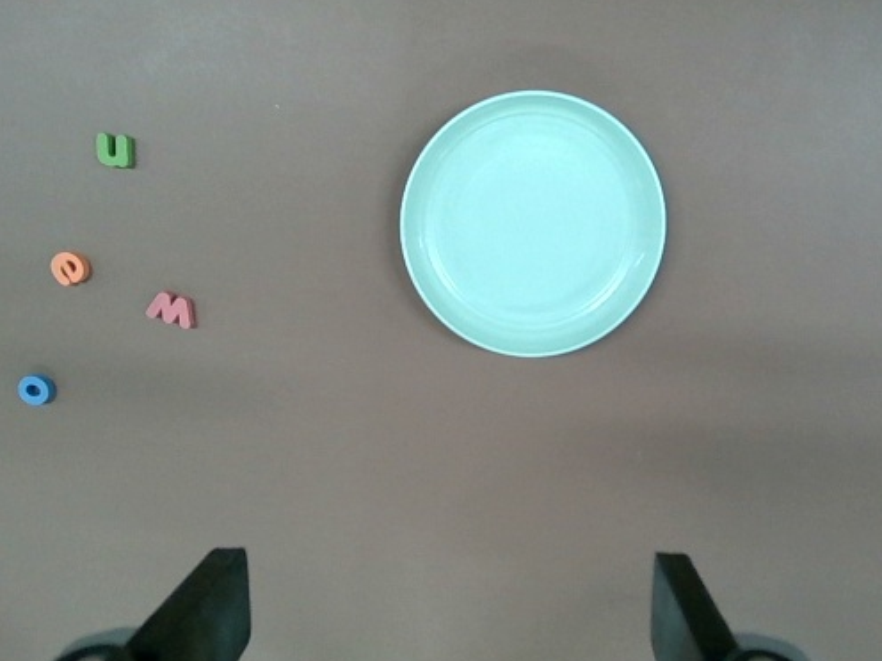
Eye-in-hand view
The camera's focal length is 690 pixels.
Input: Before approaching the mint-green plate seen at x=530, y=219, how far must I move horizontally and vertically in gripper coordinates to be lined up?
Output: Move the gripper 3.6 centimeters right and 9.3 centimeters up.
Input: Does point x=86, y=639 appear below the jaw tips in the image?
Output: Yes.
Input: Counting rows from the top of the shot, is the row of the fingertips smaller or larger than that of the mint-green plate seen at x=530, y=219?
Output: The row number is larger for the fingertips.
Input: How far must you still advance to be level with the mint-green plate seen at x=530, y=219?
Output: 38.3 centimeters.
